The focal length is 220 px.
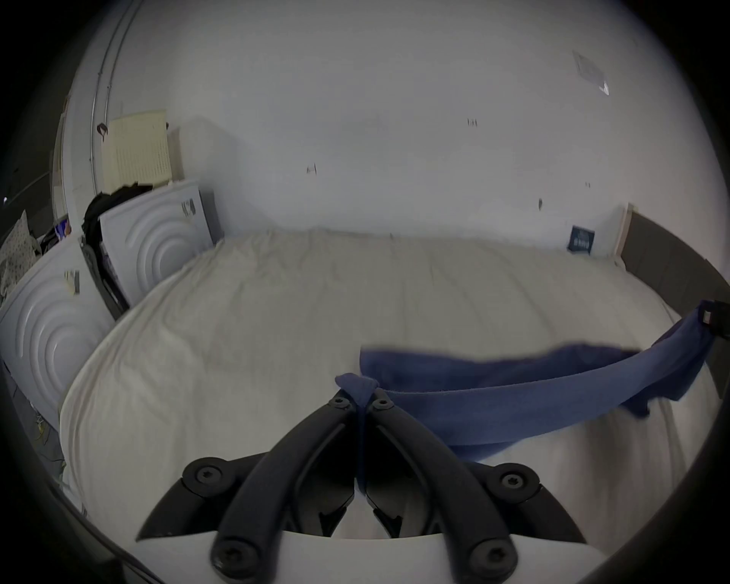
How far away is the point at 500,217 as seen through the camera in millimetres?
755

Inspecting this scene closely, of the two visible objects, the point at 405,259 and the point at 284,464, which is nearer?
the point at 284,464

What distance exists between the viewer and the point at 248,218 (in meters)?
0.985

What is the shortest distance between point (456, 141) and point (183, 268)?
1100mm

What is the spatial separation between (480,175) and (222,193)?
1.242 meters

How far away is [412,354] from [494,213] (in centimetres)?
76.9

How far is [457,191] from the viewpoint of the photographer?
0.745 m

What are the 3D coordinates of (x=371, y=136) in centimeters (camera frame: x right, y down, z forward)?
(2.2, -60.1, 69.3)

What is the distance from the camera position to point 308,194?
869 millimetres

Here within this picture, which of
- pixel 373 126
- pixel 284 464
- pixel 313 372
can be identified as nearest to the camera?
pixel 284 464

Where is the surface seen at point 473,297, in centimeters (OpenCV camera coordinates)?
(22.6, 1.0, 41.9)

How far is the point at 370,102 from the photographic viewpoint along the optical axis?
613 mm

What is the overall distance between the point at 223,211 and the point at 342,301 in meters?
1.050

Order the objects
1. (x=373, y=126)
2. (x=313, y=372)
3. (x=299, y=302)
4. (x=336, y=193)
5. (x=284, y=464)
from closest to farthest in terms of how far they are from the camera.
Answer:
(x=284, y=464) < (x=313, y=372) < (x=299, y=302) < (x=373, y=126) < (x=336, y=193)

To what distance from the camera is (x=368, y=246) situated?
0.670 m

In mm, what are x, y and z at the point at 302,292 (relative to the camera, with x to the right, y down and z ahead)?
(-136, 0, 454)

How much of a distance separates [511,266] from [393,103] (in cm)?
71.1

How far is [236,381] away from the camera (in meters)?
0.262

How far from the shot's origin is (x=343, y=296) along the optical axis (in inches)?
17.14

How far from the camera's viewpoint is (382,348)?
315 mm

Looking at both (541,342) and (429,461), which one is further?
(541,342)

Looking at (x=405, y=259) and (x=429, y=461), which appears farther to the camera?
(x=405, y=259)

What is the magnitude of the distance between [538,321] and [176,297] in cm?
87.1
